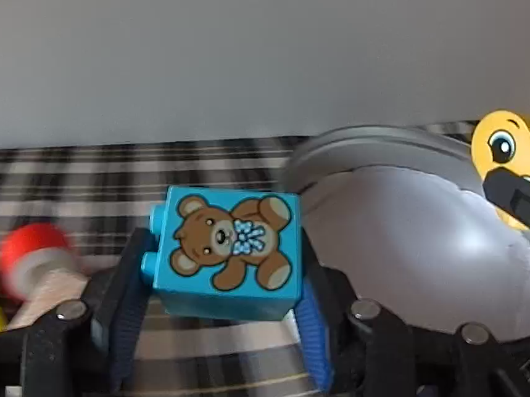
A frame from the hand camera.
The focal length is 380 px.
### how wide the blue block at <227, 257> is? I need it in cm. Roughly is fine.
Looks like 4 centimeters.

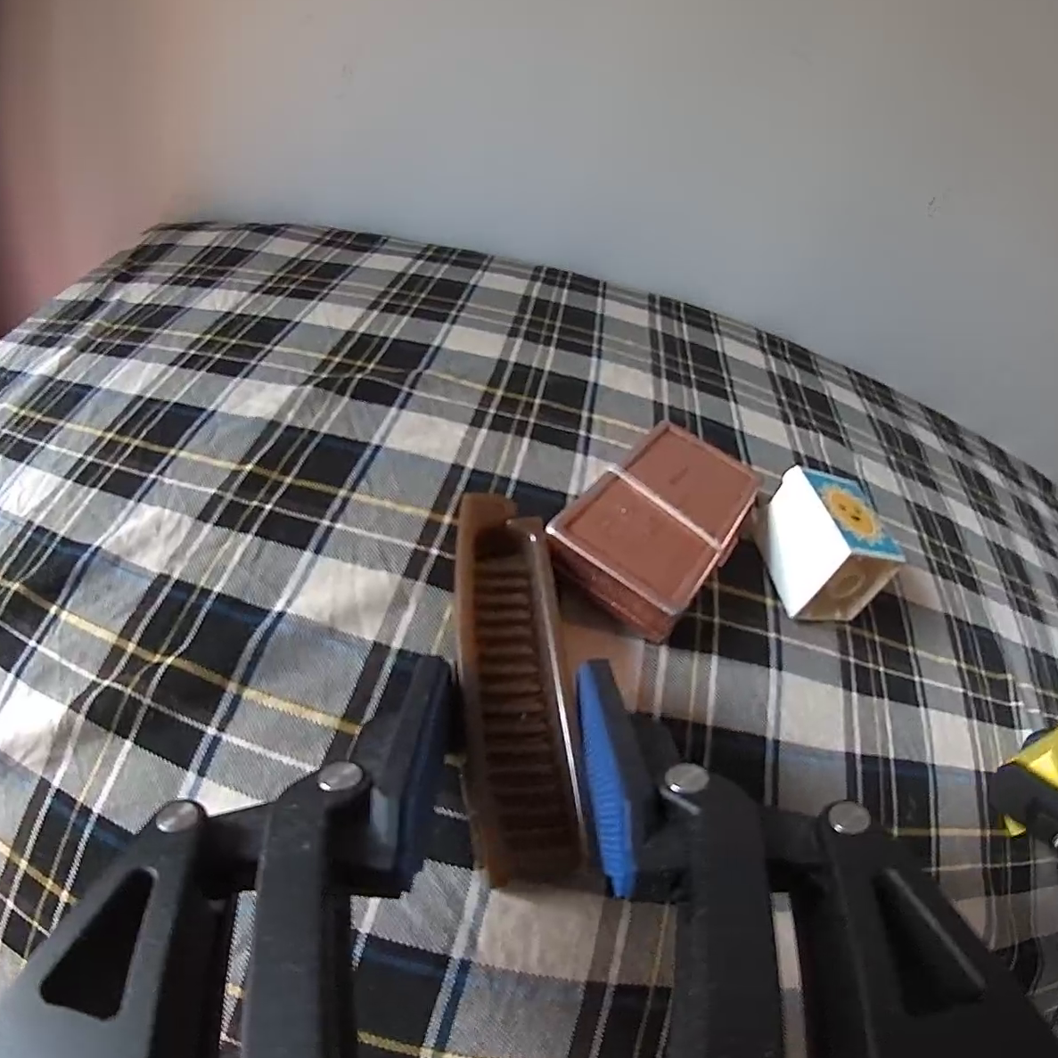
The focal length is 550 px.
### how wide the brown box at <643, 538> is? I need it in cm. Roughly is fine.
Looks like 4 centimeters.

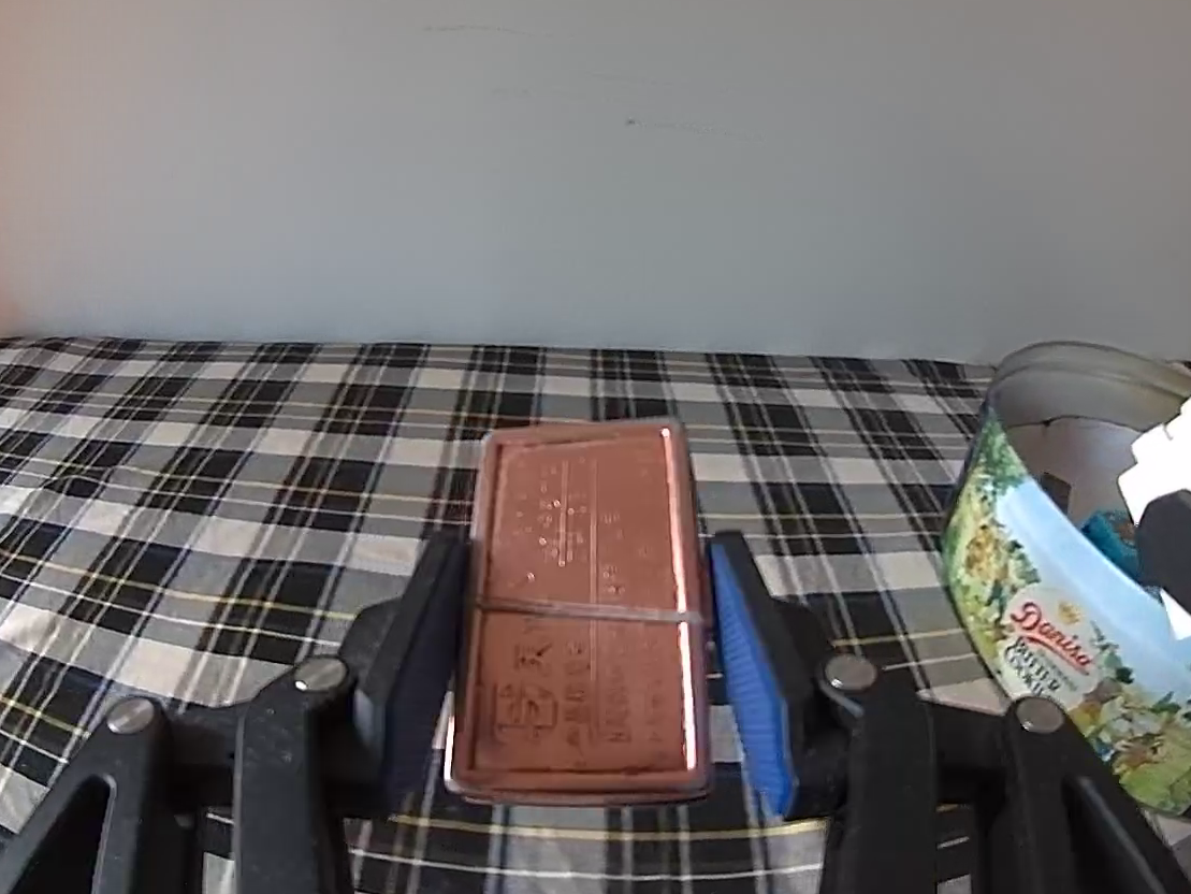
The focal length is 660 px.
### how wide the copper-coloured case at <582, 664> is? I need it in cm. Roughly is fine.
Looks like 4 centimeters.

